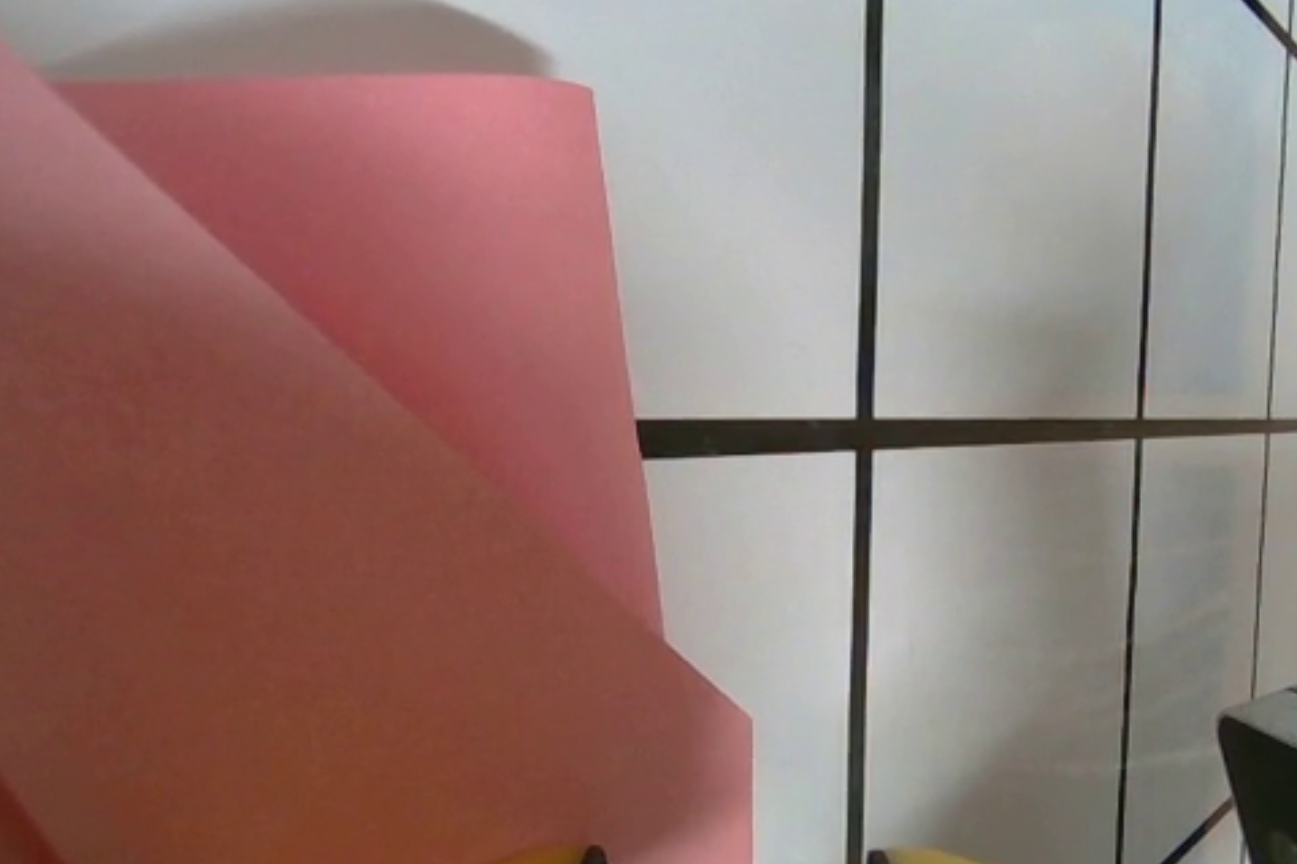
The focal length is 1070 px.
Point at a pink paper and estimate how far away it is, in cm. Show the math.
Pixel: (277, 673)
Edge pixels: (40, 831), (415, 418)
Span in pixels = √((415 - 40)² + (831 - 418)²) = 558 px
Physical span ≈ 3.4 cm
Depth = focal length · physical span / span in pixels = 1070 · 3.4 / 558 = 6.5 cm
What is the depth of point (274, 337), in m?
0.07
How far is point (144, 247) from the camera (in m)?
0.06
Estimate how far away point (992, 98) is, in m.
0.16
